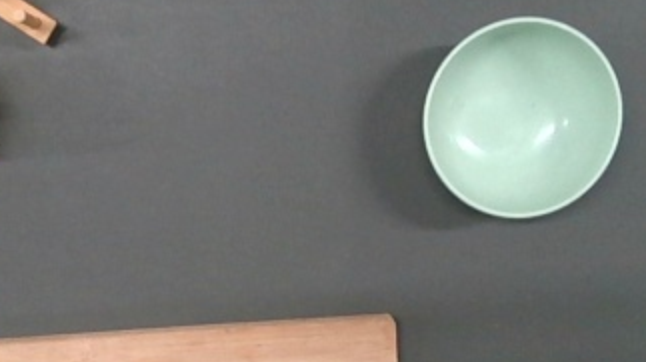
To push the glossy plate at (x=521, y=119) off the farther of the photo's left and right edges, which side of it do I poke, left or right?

right

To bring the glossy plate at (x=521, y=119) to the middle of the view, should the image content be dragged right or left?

left

